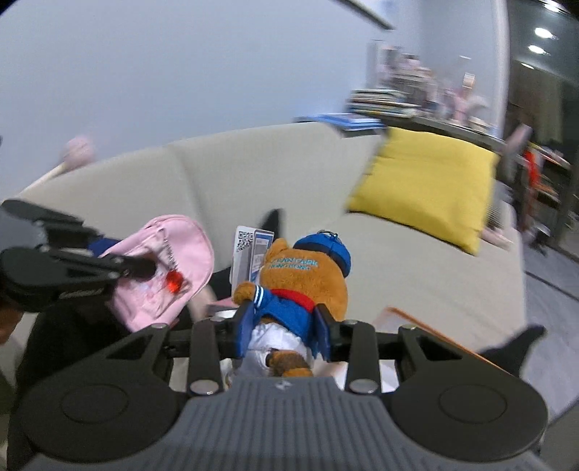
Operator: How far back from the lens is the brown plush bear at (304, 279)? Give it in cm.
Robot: 13.5 cm, roughly.
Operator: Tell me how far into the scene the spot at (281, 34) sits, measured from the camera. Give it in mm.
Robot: About 748 mm.
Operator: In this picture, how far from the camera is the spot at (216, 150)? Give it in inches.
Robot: Somewhere near 21.6 in.
